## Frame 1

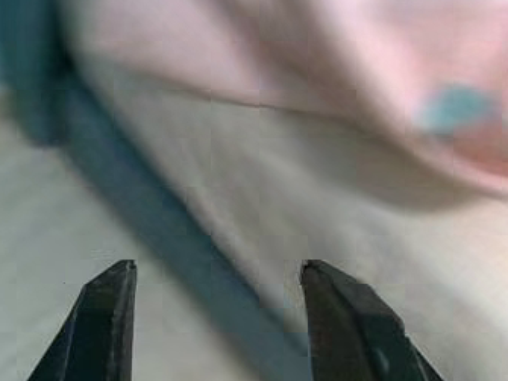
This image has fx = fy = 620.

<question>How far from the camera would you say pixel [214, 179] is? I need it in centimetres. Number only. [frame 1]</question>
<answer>47.1</answer>
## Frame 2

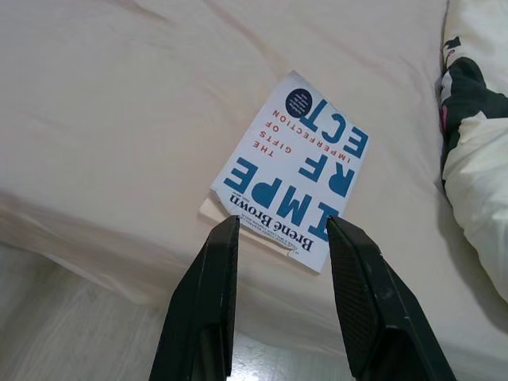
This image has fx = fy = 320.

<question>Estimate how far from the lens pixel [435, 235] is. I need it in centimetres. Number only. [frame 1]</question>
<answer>40.5</answer>
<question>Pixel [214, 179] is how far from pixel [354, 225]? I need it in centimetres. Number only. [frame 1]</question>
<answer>11.5</answer>
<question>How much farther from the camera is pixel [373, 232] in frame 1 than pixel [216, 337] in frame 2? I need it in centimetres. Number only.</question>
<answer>34.0</answer>
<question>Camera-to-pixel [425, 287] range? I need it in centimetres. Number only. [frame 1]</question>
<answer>40.5</answer>
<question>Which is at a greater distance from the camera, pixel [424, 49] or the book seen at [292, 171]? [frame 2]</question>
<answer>pixel [424, 49]</answer>
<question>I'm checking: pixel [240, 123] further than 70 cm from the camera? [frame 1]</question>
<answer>No</answer>
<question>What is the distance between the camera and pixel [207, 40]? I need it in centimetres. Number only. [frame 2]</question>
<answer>47.5</answer>
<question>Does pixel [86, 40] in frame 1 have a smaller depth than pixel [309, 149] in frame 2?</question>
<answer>No</answer>
